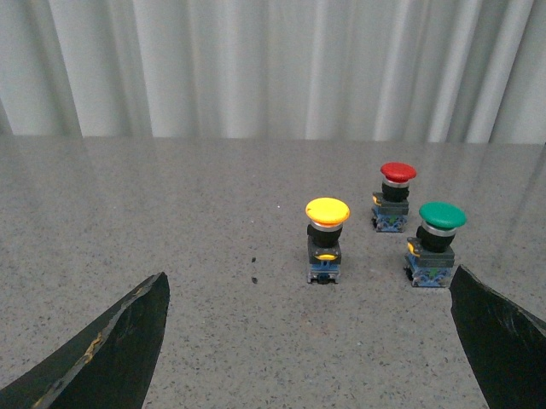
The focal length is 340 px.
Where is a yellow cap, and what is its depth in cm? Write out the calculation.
Location: (325, 210)
Endpoints: (305, 211), (349, 211)
Apparent size = 349 − 305 = 44 px
Actual size ≈ 3.8 cm
Distance = focal length × actual size ÷ apparent size = 340 × 3.8 ÷ 44 = 29.4 cm
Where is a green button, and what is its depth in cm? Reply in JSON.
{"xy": [444, 216], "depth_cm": 29.2}
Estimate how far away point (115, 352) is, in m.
0.071
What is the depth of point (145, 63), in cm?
63.8
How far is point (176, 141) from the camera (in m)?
0.699
